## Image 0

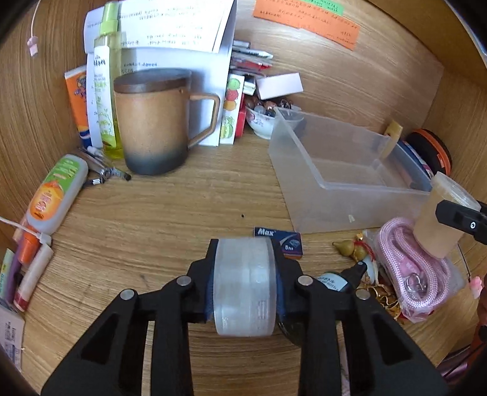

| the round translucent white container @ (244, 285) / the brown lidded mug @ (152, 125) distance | 17 cm |
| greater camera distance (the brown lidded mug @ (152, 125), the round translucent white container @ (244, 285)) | The brown lidded mug |
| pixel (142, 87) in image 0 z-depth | 13 cm |
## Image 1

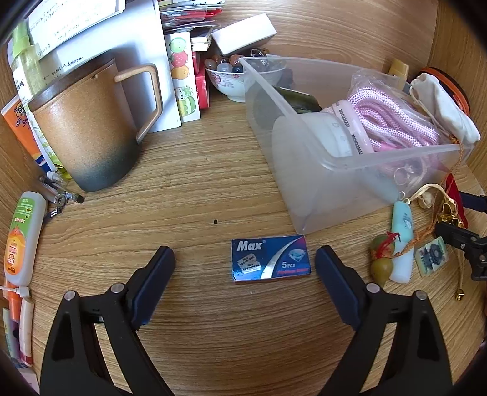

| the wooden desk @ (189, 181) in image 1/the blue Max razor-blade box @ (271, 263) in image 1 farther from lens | The wooden desk |
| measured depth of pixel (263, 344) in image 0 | 11 cm |
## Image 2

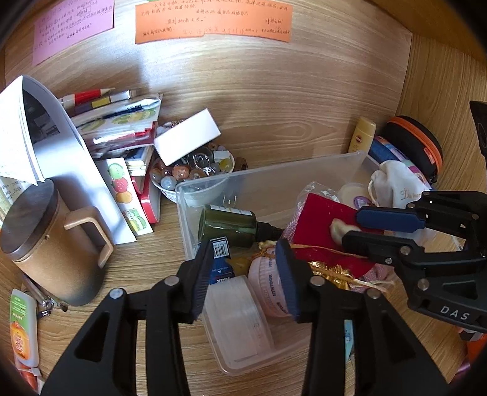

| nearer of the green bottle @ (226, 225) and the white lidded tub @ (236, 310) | The white lidded tub |
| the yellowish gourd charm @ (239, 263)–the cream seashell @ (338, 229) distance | 9 cm |
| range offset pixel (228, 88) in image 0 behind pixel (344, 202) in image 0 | 7 cm |
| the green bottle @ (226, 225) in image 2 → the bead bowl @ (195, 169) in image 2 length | 8 cm |
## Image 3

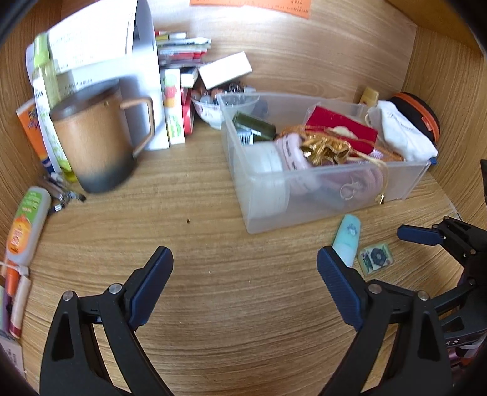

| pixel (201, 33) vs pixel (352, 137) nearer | Pixel (352, 137) |
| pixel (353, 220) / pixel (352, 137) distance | 8 cm |
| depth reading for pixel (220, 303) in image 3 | 13 cm |
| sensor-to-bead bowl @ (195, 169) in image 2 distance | 21 cm |
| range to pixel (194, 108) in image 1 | 20 cm |
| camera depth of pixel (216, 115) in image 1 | 21 cm |
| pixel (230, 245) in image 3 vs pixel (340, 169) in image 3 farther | Pixel (230, 245) in image 3 |
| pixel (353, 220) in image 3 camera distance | 17 cm |
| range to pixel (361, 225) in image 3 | 18 cm |
